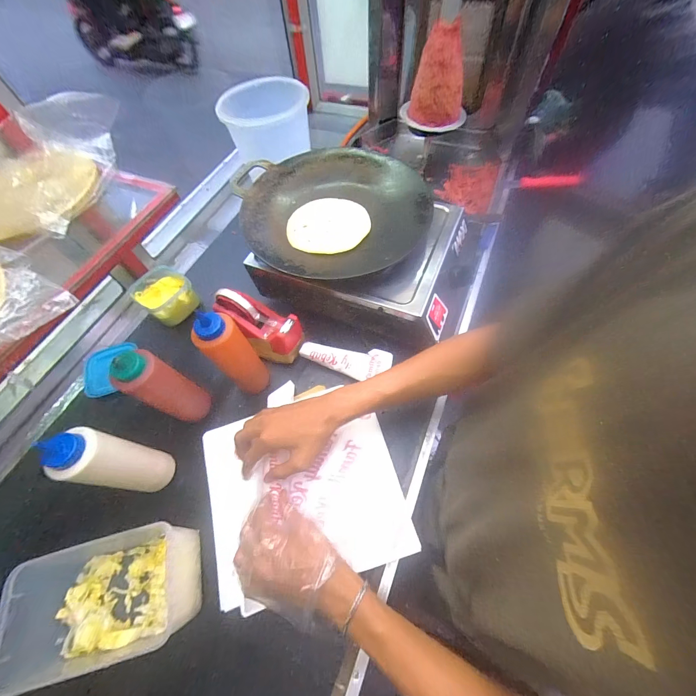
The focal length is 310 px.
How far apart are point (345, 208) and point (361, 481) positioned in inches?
18.14

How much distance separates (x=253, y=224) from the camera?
0.54 meters

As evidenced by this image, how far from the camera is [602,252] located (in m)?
0.25

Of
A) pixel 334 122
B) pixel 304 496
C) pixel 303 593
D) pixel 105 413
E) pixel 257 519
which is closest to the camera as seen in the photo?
pixel 303 593

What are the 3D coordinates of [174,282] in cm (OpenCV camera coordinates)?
(-36.5, -13.8, 66.1)

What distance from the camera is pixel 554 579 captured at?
217 mm

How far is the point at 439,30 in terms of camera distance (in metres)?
0.54

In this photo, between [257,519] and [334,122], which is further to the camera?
[334,122]

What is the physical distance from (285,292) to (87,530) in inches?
22.76

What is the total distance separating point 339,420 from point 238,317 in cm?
26.1

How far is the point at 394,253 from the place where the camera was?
1.633 ft

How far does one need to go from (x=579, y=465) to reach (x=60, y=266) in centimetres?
77.8

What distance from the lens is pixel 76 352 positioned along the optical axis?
62.3 centimetres

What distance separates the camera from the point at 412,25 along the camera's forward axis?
0.58 metres

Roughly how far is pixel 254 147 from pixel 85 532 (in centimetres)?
89.3

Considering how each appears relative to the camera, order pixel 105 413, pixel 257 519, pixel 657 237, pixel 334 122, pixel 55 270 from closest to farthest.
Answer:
1. pixel 657 237
2. pixel 257 519
3. pixel 55 270
4. pixel 105 413
5. pixel 334 122

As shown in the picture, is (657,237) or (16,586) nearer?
(657,237)

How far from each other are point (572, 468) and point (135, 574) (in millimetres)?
549

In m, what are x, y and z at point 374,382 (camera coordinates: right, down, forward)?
(0.038, 0.048, 0.442)

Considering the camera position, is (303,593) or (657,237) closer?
(657,237)

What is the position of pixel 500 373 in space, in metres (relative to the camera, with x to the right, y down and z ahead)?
(0.172, 0.029, 0.354)

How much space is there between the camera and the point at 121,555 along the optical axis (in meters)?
0.46

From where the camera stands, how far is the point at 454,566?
34.3 centimetres
